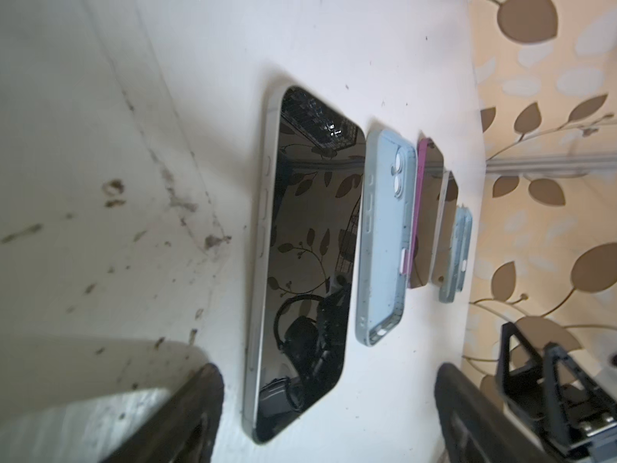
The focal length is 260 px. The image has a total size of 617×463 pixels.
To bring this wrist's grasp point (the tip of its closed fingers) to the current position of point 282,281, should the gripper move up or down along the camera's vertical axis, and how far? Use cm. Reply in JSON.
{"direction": "up", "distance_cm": 3.0}

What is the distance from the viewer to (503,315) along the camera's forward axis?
0.664 metres

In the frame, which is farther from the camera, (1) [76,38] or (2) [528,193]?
(2) [528,193]

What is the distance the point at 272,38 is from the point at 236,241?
3.17 inches

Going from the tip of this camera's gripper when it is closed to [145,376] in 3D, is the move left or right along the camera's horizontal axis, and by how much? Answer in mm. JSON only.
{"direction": "left", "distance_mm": 58}

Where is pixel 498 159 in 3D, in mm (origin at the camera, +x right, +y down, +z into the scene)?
(588, -209, 744)

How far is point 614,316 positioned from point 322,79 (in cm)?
85.1

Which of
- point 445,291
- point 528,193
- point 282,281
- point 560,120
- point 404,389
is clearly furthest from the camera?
point 528,193

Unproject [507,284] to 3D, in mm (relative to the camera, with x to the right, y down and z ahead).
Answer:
(563, 140, 677)

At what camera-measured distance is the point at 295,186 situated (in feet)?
0.374

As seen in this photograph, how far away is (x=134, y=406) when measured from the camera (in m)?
0.083

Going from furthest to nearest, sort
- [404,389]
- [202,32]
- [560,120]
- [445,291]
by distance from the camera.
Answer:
[560,120] > [445,291] > [404,389] > [202,32]

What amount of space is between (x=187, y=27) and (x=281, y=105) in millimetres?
36

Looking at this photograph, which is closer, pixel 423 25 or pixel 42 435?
pixel 42 435

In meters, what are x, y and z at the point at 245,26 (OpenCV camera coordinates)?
(-0.023, -0.073, 0.100)

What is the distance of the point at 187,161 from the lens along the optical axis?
8.9 cm

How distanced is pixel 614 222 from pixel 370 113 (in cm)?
82.9

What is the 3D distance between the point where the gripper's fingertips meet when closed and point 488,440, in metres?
0.050

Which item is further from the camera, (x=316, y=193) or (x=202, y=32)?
(x=316, y=193)

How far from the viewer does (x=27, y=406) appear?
0.218ft

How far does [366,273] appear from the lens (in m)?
0.184

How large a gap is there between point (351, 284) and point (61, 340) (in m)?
0.127

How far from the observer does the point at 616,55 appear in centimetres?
40.4

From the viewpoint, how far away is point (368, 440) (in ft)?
0.718

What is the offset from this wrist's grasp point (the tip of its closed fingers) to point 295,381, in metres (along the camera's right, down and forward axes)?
(-0.013, 0.017, 0.032)

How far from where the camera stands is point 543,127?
0.589 meters

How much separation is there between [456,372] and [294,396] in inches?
3.08
